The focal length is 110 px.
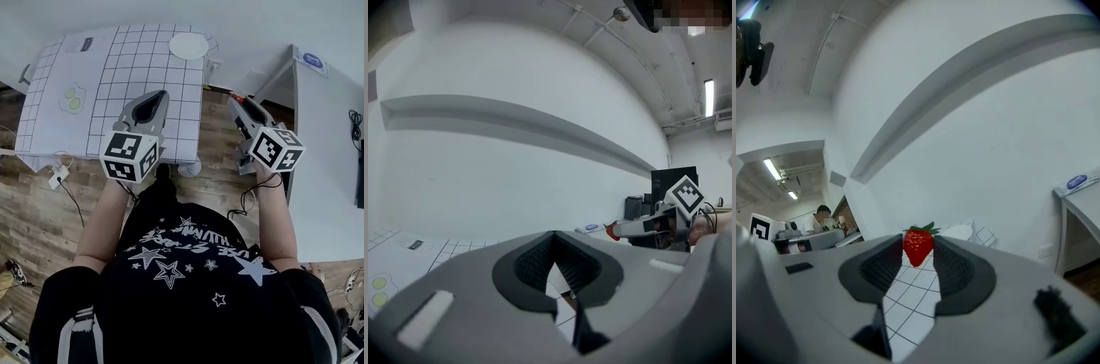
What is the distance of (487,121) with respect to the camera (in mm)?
571

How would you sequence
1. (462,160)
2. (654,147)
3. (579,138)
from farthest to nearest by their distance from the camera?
1. (654,147)
2. (579,138)
3. (462,160)

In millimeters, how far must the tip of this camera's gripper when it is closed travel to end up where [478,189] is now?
603

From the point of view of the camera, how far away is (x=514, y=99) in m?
0.486

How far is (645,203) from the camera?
3.147 ft

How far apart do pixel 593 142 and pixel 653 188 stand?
0.626 meters

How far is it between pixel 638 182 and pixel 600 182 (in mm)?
888

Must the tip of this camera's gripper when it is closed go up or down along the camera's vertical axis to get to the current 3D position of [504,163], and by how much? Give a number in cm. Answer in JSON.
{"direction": "up", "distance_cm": 16.4}

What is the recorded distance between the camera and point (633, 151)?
3.194 ft

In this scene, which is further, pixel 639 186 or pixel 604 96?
pixel 639 186

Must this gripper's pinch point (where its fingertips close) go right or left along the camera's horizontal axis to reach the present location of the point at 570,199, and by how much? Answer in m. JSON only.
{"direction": "right", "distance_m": 0.136}

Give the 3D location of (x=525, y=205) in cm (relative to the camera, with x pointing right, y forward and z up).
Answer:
(-15.2, 64.9, -14.7)

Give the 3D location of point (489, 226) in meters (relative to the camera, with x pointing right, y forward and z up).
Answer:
(-0.354, 0.557, -0.257)

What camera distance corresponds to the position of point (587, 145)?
0.883m

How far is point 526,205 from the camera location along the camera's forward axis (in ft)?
2.132

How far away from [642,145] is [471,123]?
1824 mm

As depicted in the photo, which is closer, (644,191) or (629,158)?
(629,158)

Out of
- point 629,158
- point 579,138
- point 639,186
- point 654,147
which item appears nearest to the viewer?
point 579,138

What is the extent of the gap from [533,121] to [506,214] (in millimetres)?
614

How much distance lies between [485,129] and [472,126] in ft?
0.277

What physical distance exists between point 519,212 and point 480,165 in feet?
1.154

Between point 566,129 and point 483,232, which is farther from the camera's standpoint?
point 566,129

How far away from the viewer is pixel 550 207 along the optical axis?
0.716 meters

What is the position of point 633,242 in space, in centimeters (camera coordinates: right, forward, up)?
(17.3, 17.1, -12.8)

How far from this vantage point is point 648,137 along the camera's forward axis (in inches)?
51.25

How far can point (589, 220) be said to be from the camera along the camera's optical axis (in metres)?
0.855

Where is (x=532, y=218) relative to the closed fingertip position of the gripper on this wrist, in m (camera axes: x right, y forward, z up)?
(-0.126, 0.552, -0.181)
